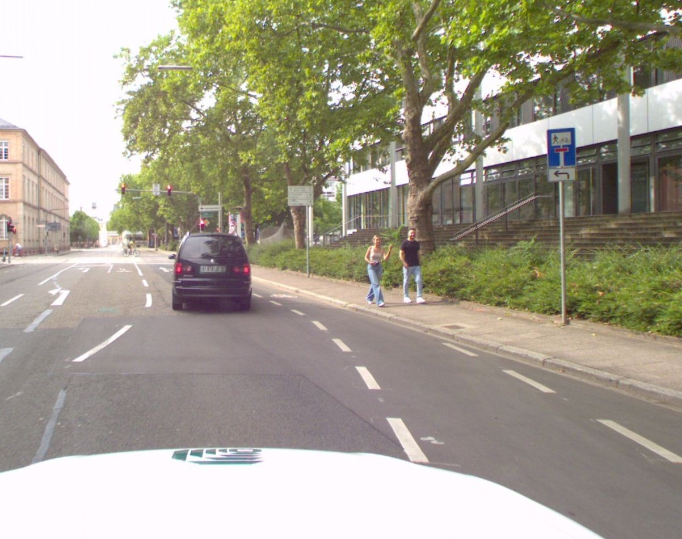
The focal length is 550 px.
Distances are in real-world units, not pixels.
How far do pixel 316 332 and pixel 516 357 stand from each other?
295 centimetres

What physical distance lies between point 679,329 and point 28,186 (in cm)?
6387

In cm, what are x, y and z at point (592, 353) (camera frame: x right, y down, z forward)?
(305, 104, 816)

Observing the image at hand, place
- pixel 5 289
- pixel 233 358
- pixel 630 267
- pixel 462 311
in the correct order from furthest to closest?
pixel 5 289 > pixel 462 311 > pixel 630 267 > pixel 233 358

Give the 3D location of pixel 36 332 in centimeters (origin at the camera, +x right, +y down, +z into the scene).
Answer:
(-512, 107, 841)

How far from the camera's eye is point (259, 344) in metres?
8.10

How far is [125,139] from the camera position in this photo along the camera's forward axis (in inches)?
1250

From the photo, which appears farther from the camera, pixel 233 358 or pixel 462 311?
pixel 462 311

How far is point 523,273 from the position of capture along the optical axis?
12409mm

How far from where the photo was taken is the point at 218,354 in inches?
289

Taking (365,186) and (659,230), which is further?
(365,186)

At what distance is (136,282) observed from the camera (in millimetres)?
19259

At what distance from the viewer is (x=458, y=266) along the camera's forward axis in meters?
14.5

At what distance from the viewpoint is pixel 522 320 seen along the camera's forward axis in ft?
35.4

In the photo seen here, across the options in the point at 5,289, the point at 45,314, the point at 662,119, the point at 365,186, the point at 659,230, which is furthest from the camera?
the point at 365,186

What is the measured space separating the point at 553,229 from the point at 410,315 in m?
12.1

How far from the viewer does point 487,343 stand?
9.04 meters

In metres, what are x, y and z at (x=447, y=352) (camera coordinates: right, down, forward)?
(1.34, 1.12, 8.32)

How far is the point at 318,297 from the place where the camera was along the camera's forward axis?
51.2 ft

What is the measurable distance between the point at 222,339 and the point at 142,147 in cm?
2311

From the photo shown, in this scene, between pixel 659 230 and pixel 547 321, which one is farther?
pixel 659 230

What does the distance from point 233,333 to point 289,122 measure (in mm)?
14585

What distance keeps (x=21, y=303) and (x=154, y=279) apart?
8.00 m
